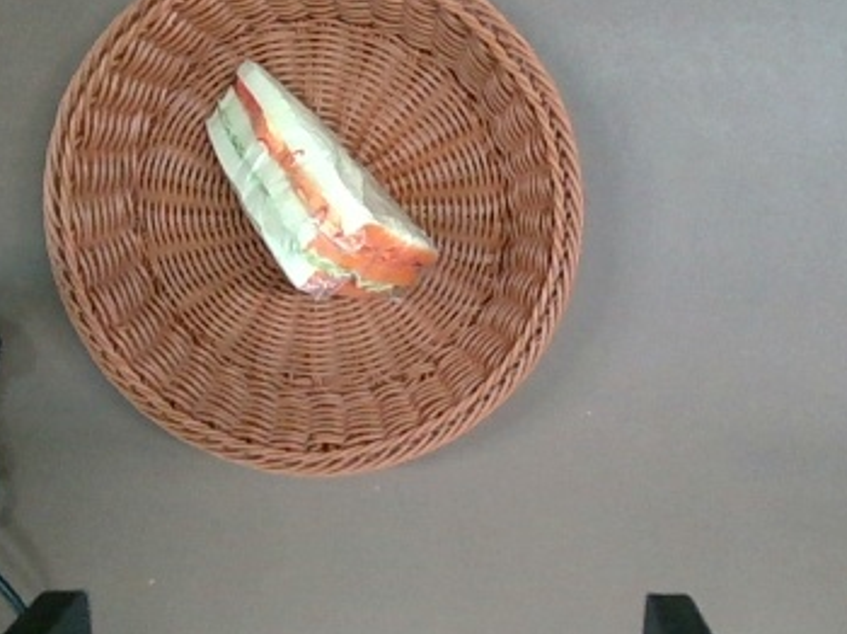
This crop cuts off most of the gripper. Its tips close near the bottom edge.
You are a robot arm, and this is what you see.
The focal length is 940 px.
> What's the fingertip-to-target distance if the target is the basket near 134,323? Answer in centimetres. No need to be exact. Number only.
41
